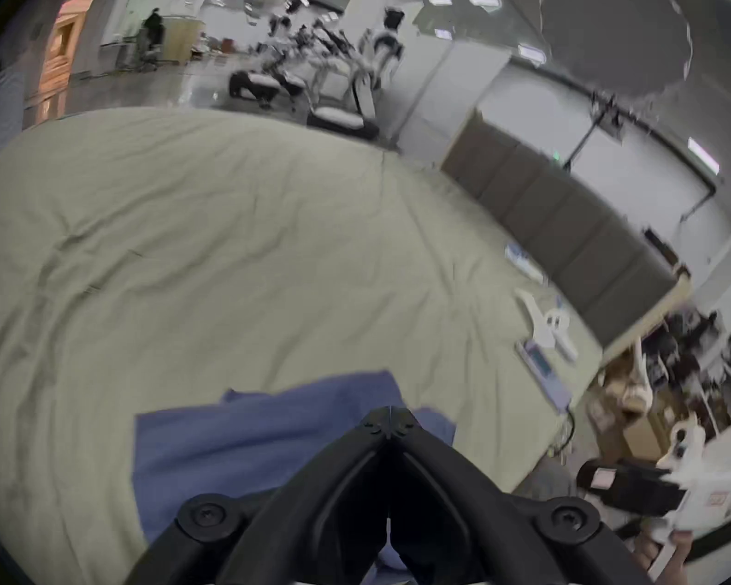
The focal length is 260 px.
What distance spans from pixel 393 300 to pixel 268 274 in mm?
167

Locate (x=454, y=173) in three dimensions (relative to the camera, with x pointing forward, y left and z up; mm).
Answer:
(1124, -417, 574)

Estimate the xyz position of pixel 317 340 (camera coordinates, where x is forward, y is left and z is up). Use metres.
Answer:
(0.265, 0.050, -0.049)

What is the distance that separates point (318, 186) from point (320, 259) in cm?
24.2

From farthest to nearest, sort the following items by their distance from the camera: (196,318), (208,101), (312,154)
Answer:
(208,101) > (312,154) > (196,318)

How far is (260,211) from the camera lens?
37.9 centimetres

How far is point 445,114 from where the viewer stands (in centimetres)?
243.7

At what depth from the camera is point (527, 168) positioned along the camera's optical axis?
805mm

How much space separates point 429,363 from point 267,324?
0.19 m

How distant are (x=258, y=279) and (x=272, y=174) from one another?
0.994 feet

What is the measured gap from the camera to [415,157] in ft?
9.56

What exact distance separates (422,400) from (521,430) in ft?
0.52

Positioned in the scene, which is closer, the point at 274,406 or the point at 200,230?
the point at 274,406

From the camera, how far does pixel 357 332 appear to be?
29.2 cm

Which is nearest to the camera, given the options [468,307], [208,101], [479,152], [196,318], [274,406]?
[274,406]

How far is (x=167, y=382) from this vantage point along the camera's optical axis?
172 mm

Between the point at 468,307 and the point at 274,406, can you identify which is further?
the point at 468,307

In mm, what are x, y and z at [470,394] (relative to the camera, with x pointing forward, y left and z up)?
(287, -126, -126)

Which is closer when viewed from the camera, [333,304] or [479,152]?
[333,304]

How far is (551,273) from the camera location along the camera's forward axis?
76.2cm

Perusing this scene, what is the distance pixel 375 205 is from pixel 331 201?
0.363 ft

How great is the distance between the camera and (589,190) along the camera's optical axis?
0.62 m

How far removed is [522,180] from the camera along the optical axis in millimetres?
831
